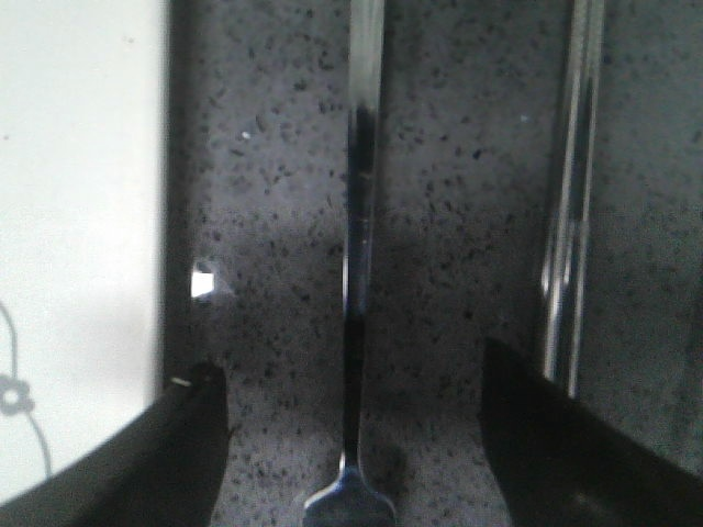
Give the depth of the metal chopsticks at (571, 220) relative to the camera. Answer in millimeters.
That's 142 mm.

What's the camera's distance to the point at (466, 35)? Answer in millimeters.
Estimated at 135 mm.

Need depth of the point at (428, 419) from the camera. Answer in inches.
Somewhere near 5.8 in.

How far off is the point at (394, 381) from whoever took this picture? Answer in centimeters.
The camera is 14.6 cm from the point at (394, 381).

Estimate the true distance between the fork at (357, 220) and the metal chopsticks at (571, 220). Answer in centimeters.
I get 5.6 cm.

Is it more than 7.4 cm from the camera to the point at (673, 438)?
Yes.

